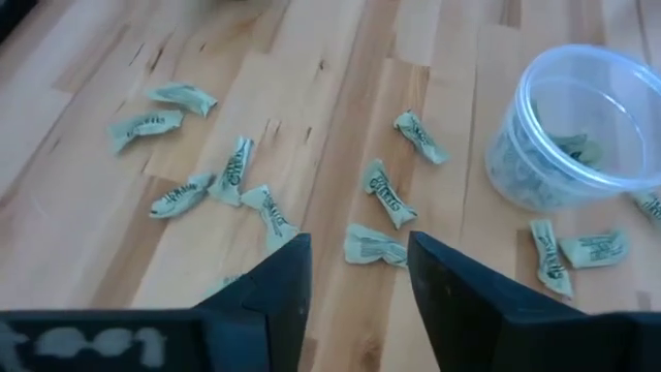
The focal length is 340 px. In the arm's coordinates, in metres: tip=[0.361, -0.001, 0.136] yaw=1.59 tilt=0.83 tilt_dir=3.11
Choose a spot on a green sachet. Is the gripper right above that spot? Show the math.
Green sachet: pixel (403, 213)
Going straight down, the gripper lands at: (335, 310)
Error right in the image ≈ 0.050 m
Error up in the image ≈ 0.068 m
Image right, in the arm's axes = (cos(yaw), sin(yaw)) = (cos(1.59), sin(1.59)) = (-0.019, 1.000)
Image up, in the arm's axes = (-sin(yaw), cos(yaw)) = (-1.000, -0.019)
Move = error right · image right + error up · image up = 0.050 · (-0.019, 1.000) + 0.068 · (-1.000, -0.019) = (-0.069, 0.049) m
Target = tip + move = (0.361, -0.001) + (-0.069, 0.049) = (0.292, 0.048) m
Length of the move = √((-0.069)² + 0.049²) = 0.085 m
Lined up (within 0.02 m)? 0.085 ≥ 0.02, so no
